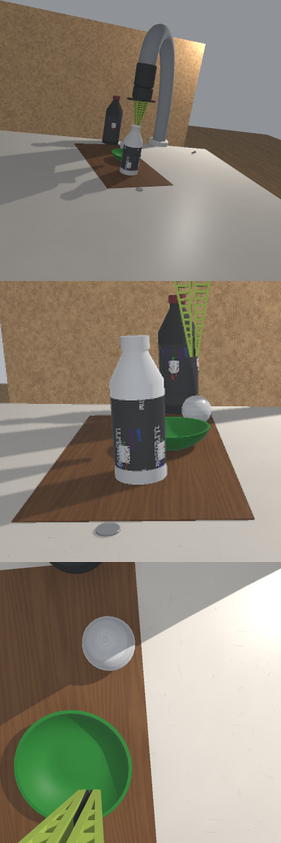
Given the point at [251, 698] and the ball seen at [108, 643], the farther one from the lens is the point at [251, 698].
The bowl seen at [71, 761] has a depth from the camera of 22 centimetres.
Looking through the camera, the point at [129, 571] is about 21 centimetres away.
In this image, the depth of the point at [120, 815] is roughly 23 centimetres.
The point at [215, 753] lies at roughly 23 centimetres from the camera.
The camera sees the point at [161, 796] at a depth of 24 centimetres.
